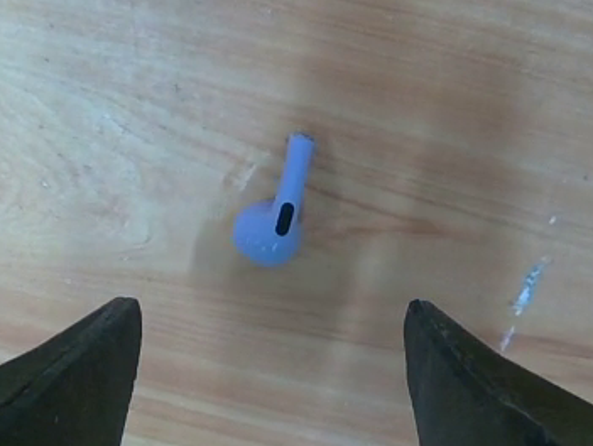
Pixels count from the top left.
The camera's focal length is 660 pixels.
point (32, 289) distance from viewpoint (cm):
18
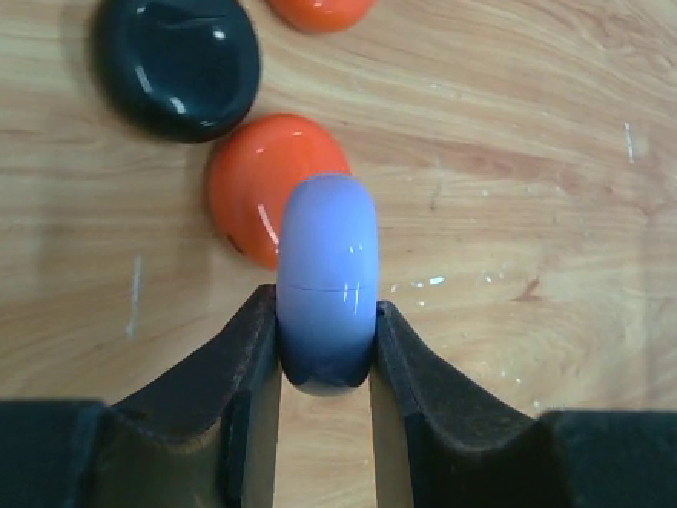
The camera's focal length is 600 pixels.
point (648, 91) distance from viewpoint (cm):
42
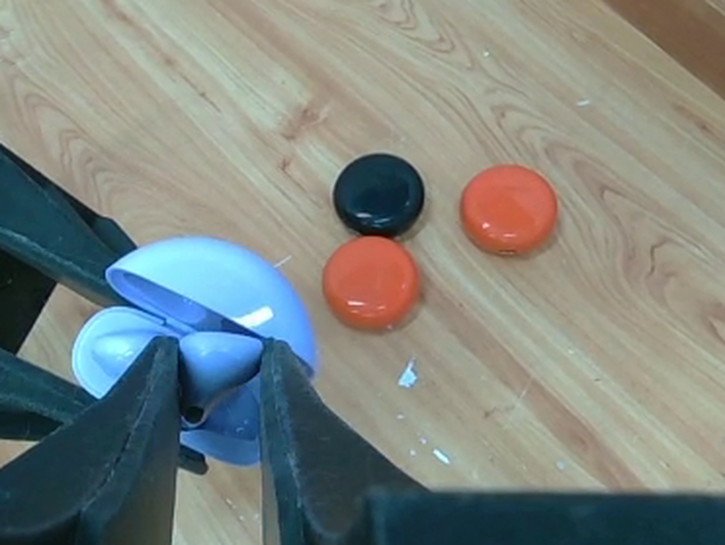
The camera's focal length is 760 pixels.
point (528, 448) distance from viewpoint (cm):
37
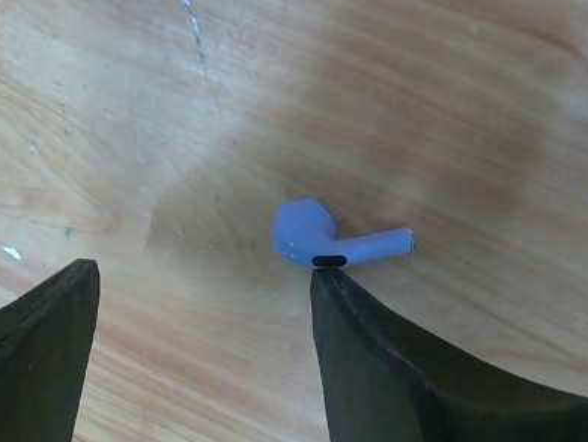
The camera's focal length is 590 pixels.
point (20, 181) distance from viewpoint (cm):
17
